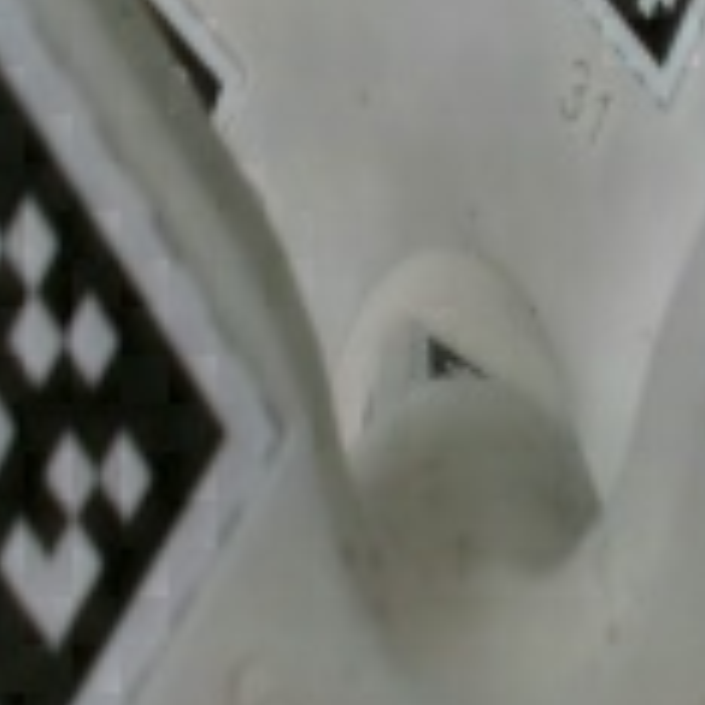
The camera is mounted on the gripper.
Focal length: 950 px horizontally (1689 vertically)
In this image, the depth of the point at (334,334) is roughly 145 mm.
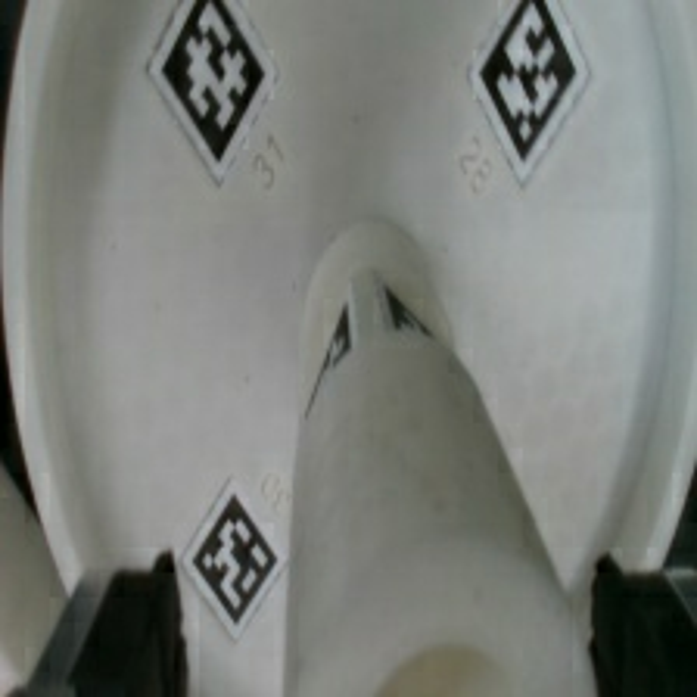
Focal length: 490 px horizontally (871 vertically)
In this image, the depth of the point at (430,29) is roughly 140 mm.
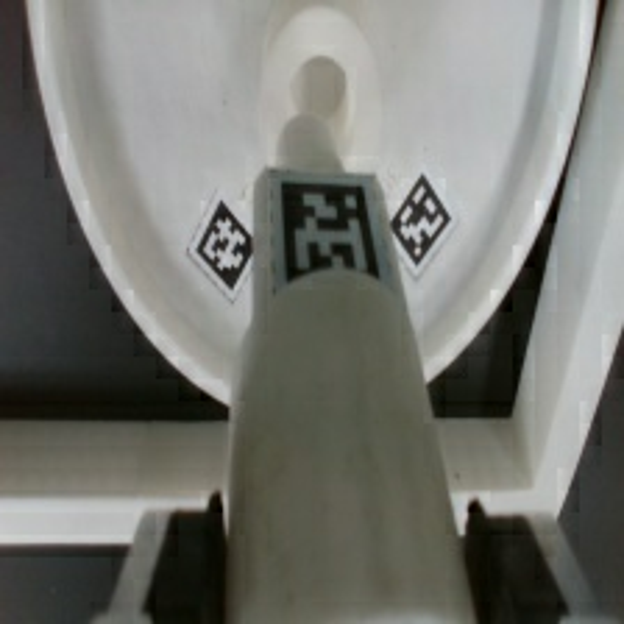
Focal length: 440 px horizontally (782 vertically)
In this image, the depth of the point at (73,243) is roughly 197 mm.
